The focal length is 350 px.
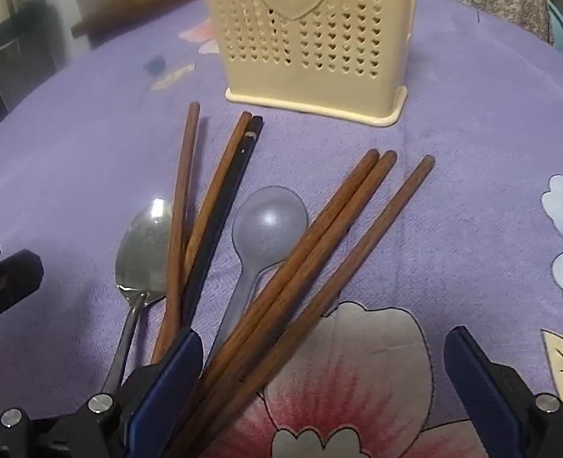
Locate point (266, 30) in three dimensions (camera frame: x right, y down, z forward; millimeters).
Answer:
(-12, -126, 198)

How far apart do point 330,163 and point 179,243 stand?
0.314 feet

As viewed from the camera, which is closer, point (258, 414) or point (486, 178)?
point (258, 414)

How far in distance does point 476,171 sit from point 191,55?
294mm

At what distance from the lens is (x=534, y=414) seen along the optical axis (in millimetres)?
57

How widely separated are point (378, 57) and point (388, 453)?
199 mm

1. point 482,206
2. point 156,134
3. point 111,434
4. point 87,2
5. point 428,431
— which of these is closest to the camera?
point 111,434

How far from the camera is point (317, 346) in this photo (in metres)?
0.134

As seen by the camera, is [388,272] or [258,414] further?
[388,272]

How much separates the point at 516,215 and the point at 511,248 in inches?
0.96

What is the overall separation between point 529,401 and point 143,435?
0.313 feet

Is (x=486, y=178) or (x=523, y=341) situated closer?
(x=523, y=341)

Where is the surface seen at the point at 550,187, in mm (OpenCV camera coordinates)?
(165, -27, 169)

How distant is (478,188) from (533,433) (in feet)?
0.494

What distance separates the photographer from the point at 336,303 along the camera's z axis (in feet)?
0.475

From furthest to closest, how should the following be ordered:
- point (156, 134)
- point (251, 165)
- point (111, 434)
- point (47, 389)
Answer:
point (156, 134) > point (251, 165) > point (47, 389) > point (111, 434)

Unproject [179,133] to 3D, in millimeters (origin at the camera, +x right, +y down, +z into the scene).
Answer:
(-73, -67, 236)

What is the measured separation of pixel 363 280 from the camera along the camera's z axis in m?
0.150

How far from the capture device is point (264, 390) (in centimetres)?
12.5

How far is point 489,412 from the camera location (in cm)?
6.9

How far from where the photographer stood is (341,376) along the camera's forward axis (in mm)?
125

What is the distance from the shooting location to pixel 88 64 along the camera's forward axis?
382mm

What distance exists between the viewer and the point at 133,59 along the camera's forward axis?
0.353 metres
